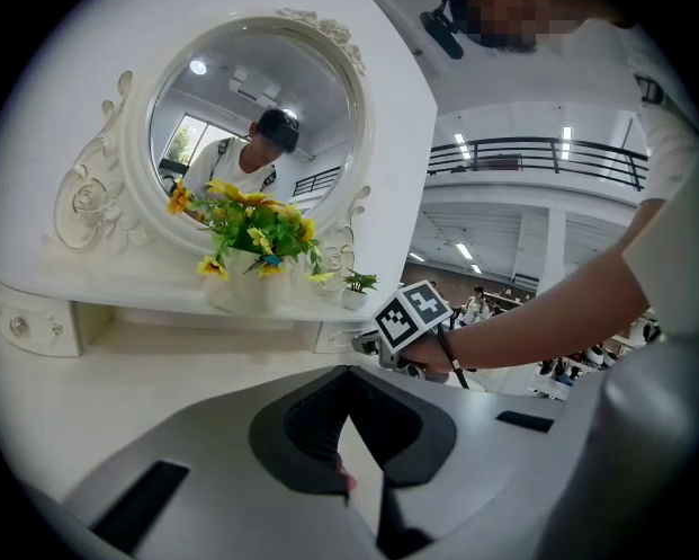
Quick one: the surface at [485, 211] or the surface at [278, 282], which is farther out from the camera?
The surface at [485, 211] is further away.
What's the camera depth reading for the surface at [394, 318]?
It's roughly 8.5 in from the lens.
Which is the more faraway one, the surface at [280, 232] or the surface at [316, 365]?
The surface at [316, 365] lies farther out.
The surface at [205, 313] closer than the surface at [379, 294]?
yes
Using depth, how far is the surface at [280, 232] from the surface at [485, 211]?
I get 120.9 in.
